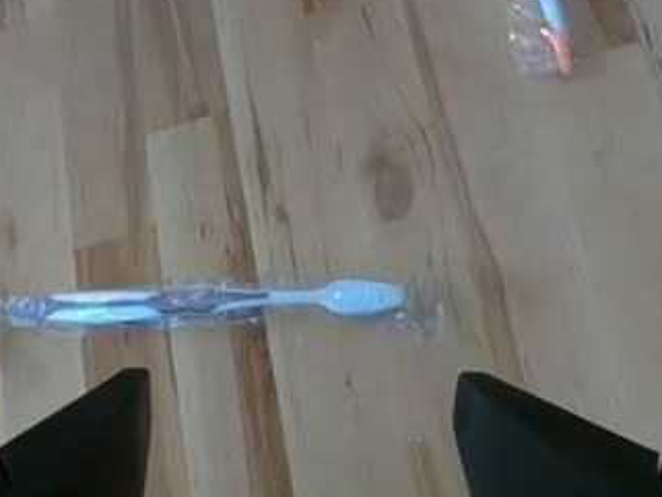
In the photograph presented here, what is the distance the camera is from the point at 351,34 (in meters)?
0.32

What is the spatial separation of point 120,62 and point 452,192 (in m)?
0.18

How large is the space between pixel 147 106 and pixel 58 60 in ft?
0.21

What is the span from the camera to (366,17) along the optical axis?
325 mm

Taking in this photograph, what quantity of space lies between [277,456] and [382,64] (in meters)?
0.18

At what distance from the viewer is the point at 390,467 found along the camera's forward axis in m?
0.26

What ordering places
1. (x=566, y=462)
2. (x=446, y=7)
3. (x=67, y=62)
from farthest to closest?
(x=67, y=62), (x=446, y=7), (x=566, y=462)

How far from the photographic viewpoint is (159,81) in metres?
0.33

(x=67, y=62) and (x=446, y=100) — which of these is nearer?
(x=446, y=100)

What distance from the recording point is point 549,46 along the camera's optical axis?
30.7cm

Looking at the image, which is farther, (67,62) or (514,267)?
(67,62)

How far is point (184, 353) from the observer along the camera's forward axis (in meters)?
0.29

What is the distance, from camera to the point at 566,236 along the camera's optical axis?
282 millimetres

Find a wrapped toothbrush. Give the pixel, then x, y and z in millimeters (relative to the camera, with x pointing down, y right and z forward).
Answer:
[201,306], at (26, -58, 292)

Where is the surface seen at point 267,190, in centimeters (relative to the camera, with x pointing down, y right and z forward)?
(-2.6, -3.0, 30.7)

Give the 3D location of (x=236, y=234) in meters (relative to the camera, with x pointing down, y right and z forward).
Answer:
(-0.006, -0.044, 0.303)

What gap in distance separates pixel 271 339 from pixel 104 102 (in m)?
0.15

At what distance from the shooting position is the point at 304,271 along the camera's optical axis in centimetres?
29.3
